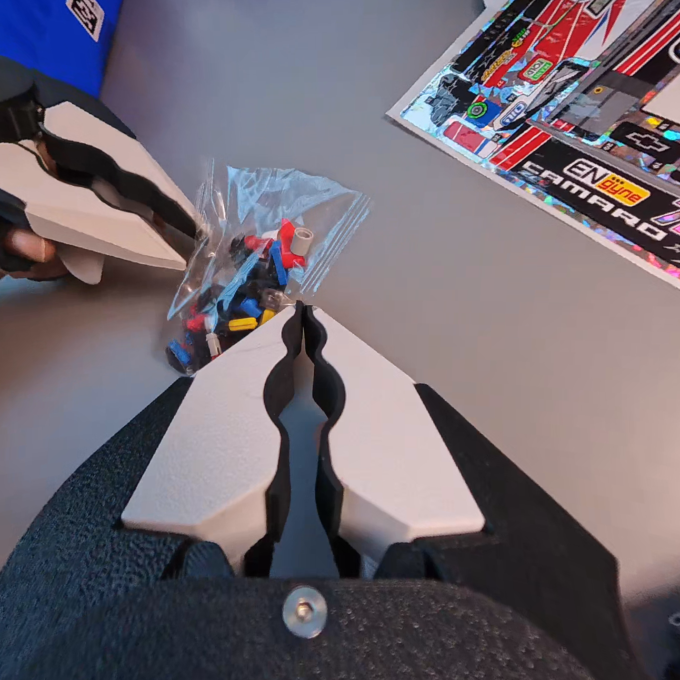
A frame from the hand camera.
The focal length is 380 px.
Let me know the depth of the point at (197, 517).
6.2 cm.
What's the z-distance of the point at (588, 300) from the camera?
14.1 cm.
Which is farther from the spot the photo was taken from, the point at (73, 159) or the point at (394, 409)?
The point at (73, 159).
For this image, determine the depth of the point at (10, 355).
24.1 cm.
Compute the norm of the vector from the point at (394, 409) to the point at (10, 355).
28.1 cm.
